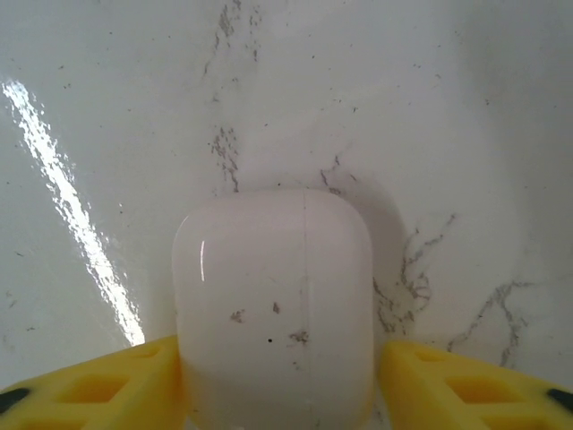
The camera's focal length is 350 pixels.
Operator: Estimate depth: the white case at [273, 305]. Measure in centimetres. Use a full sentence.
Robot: Looking through the camera, the white case at [273, 305] is about 7.0 centimeters away.
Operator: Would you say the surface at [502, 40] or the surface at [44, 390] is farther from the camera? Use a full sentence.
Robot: Of the two, the surface at [502, 40] and the surface at [44, 390], the farther is the surface at [502, 40].
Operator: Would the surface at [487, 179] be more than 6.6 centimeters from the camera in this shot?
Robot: yes
